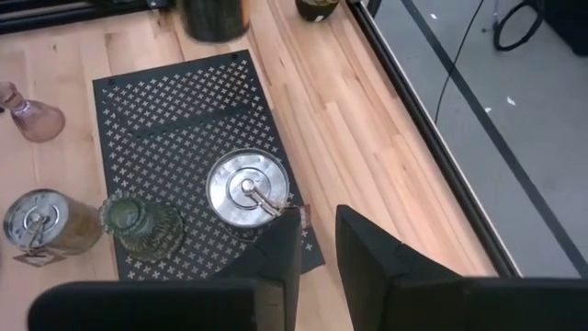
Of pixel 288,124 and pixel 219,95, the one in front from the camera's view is pixel 219,95.
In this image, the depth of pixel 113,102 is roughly 39 centimetres.
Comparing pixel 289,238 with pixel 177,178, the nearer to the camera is pixel 289,238.
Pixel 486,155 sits 163 centimetres from the camera.
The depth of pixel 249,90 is 41 centimetres.
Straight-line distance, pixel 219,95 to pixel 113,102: 14 centimetres.
